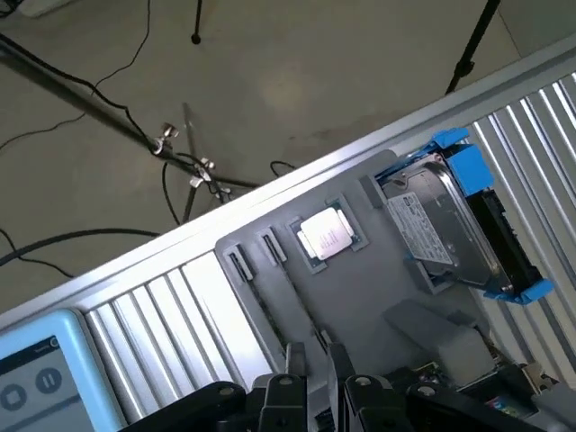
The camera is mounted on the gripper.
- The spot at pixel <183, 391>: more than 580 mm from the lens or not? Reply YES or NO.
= NO
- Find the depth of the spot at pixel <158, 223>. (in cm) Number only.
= 121.7
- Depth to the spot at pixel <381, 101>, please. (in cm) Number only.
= 125.5
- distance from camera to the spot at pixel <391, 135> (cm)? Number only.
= 37.1
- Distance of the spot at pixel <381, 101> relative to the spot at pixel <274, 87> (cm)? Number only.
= 38.0
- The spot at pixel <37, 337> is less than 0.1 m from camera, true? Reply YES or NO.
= NO
